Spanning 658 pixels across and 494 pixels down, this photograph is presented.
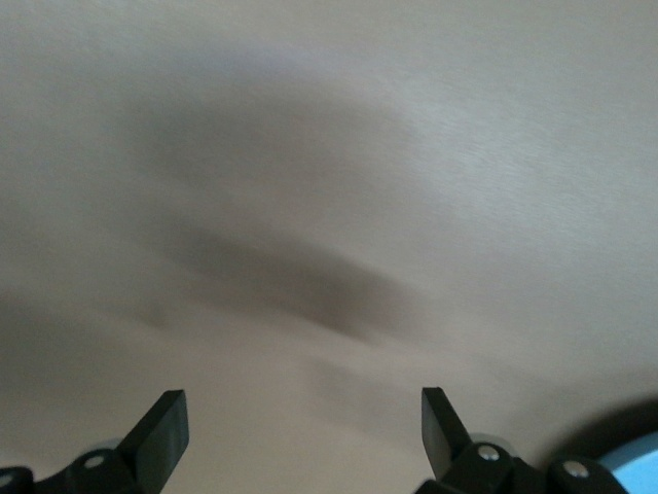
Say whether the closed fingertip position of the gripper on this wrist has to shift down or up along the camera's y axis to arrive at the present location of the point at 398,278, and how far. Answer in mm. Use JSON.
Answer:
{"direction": "up", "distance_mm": 45}

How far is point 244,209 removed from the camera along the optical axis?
0.194m

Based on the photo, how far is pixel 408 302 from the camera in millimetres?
202

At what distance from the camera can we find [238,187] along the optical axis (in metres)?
0.192

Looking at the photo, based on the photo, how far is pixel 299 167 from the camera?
187mm

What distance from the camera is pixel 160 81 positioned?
7.10 inches

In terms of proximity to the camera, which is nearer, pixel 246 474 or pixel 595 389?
pixel 595 389

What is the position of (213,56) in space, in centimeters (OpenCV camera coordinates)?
(-5.3, -8.6, 17.6)

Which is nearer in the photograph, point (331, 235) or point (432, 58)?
point (432, 58)

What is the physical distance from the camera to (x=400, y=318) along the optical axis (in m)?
0.205

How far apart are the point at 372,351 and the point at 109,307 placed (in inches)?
5.65

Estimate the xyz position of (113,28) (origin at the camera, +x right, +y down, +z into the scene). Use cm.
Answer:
(-9.7, -9.8, 17.5)

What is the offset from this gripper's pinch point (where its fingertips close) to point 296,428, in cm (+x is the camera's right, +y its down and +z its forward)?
(-0.9, 4.3, 6.3)

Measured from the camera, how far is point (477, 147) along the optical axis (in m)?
0.180

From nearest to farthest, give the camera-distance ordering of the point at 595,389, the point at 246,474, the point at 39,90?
the point at 39,90 < the point at 595,389 < the point at 246,474

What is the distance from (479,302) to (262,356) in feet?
0.385

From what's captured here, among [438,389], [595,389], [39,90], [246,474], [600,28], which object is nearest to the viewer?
[438,389]

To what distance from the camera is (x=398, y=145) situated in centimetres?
18.2

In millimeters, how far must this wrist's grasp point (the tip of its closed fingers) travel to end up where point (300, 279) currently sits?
59

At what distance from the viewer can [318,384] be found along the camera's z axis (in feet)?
0.716

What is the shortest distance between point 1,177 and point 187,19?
0.123 meters

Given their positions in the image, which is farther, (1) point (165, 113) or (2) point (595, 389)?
(2) point (595, 389)

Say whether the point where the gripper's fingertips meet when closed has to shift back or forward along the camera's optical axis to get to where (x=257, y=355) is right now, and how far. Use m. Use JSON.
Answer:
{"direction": "forward", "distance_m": 0.052}

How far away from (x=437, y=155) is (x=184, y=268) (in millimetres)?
137

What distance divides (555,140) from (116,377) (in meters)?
0.259

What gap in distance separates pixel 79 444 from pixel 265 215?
0.187m

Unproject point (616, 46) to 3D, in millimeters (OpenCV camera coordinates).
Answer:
(120, -85, 166)
